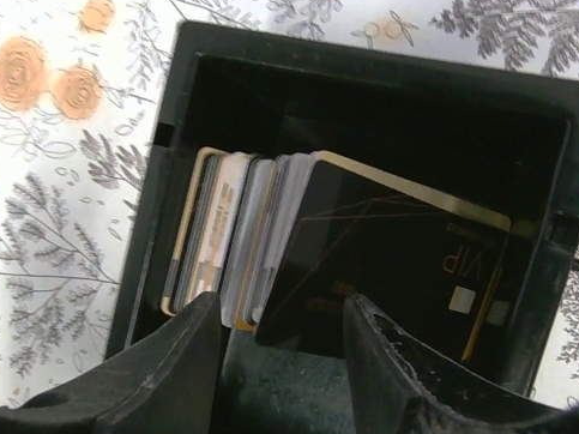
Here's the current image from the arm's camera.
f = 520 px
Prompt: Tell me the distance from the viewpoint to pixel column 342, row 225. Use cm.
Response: approx. 15.1 centimeters

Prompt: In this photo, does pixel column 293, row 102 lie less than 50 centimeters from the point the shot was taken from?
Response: yes

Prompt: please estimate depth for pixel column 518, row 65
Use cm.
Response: approx. 19.9 centimeters

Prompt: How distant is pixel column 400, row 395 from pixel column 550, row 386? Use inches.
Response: approx. 5.9 inches

